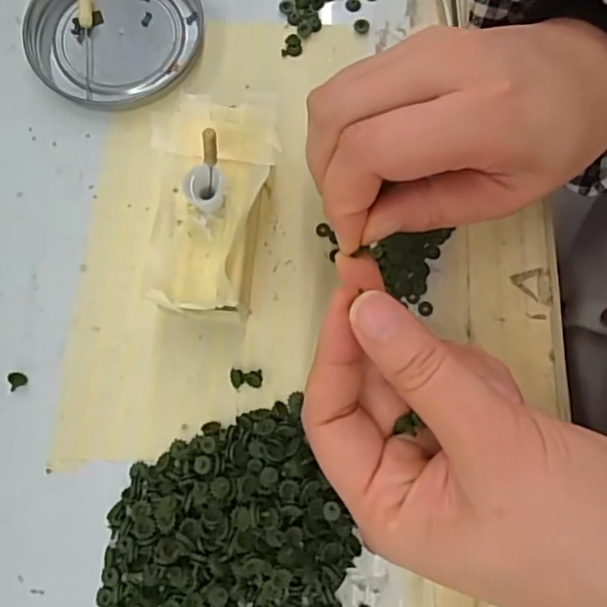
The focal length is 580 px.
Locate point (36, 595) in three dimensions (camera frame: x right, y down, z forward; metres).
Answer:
(-0.097, 0.104, 0.224)

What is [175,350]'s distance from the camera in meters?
0.238

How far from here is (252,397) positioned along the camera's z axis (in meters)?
0.234

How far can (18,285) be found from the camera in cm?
24.1

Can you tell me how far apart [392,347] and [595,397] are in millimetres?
183

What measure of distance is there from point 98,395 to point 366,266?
4.70 inches

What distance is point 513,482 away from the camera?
16.2cm

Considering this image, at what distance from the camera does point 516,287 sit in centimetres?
24.1

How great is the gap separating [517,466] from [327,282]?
0.352 feet

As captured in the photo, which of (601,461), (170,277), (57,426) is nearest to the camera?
(601,461)

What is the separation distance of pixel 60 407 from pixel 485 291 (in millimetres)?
177

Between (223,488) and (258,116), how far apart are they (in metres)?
0.139

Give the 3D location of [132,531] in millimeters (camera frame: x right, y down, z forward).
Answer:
(-62, 81, 222)

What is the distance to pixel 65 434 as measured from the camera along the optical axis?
0.233 metres

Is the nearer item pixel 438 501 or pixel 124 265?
pixel 438 501

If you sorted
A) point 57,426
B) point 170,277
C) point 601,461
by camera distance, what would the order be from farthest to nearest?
point 57,426 → point 170,277 → point 601,461

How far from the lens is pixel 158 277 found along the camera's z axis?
0.685 ft

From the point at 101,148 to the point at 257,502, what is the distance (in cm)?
16.0

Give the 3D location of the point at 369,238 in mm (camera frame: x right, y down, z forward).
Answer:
(22, -23, 196)

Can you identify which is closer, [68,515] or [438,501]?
[438,501]

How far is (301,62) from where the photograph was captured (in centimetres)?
25.8

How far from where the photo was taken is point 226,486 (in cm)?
21.7
